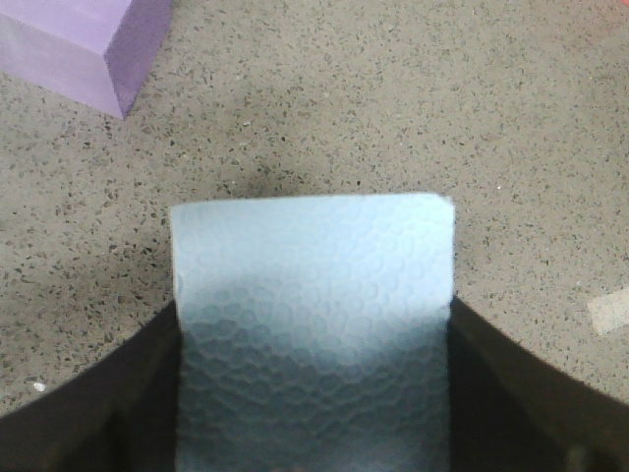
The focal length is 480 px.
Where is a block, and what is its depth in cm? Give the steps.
Position in the image: (313, 299)
Edges: (183, 332), (445, 332)
Size in pixels = 445 - 183 = 262 px
Physical size ~ 5.4 cm
Distance from the camera = focal length * physical size / size in pixels = 480 * 5.4 / 262 = 9.9 cm
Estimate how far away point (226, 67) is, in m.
0.25
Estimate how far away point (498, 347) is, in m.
0.09
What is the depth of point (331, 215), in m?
0.10
